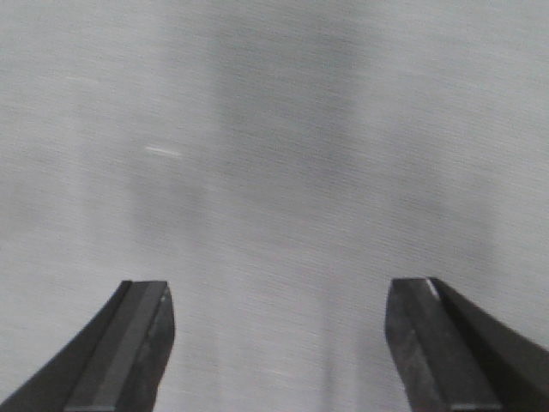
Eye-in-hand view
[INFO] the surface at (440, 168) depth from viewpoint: 166 millimeters
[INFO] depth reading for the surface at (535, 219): 166 millimeters
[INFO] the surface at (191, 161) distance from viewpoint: 172 millimeters
